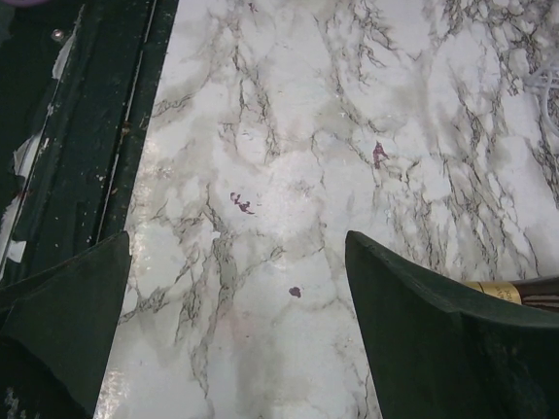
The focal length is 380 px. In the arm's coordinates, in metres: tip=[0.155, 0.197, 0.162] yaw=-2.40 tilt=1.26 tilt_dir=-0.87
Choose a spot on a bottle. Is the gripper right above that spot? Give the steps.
Bottle: pixel (538, 293)
Where the gripper would land: (221, 295)
Offset right in the picture ~ 0.221 m
Offset up in the picture ~ -0.004 m
Picture right, in the arm's axes = (cos(yaw), sin(yaw)) = (cos(-2.40), sin(-2.40)) = (-0.737, -0.675)
Picture up, in the arm's axes = (-sin(yaw), cos(yaw)) = (0.675, -0.737)
Move = offset right * picture right + offset up * picture up = 0.221 * (-0.737, -0.675) + (-0.004) * (0.675, -0.737) = (-0.166, -0.146) m
New position = tip + move = (0.155, 0.197) + (-0.166, -0.146) = (-0.011, 0.051) m
Length of the move = sqrt((-0.166)**2 + (-0.146)**2) = 0.221 m
Lined up (within 0.02 m)? 0.221 >= 0.02, so no
